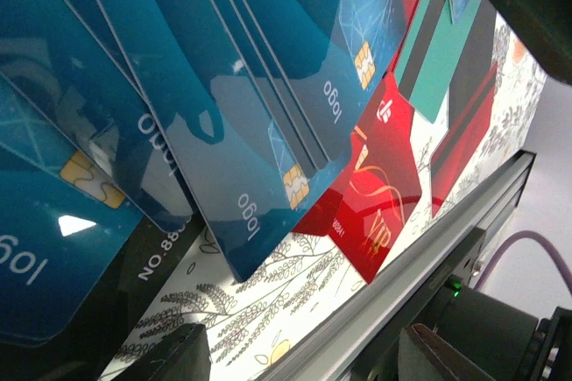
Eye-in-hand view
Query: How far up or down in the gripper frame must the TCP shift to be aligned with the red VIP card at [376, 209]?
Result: 5 mm up.
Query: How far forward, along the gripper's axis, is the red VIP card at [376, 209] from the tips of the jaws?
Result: 68 mm.
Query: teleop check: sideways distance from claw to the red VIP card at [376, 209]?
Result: 29 mm right.
